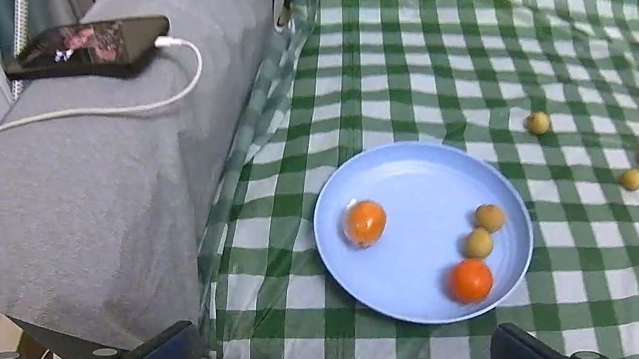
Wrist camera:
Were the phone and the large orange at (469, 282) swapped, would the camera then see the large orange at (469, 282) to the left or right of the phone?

left

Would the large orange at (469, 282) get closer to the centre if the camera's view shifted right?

yes

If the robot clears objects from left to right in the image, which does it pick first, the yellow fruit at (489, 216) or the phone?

the phone

